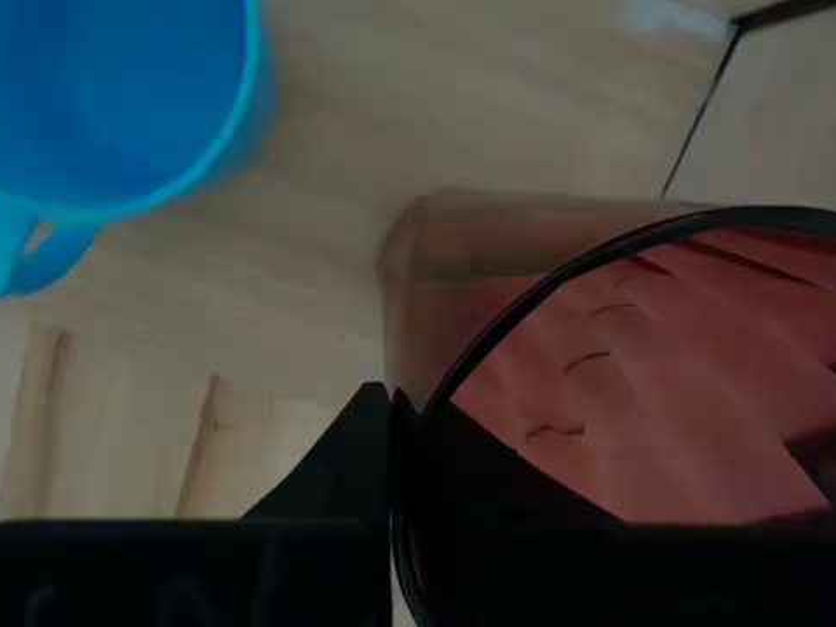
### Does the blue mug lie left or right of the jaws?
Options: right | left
left

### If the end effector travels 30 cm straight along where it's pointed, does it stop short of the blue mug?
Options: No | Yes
No

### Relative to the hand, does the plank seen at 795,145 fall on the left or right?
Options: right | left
right

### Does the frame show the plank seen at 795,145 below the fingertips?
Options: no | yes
no

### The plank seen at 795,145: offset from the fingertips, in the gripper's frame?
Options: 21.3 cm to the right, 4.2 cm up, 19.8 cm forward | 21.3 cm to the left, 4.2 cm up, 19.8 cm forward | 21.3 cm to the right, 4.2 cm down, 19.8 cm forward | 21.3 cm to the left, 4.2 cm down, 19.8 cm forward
21.3 cm to the right, 4.2 cm up, 19.8 cm forward

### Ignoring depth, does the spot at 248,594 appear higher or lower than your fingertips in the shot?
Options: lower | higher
lower

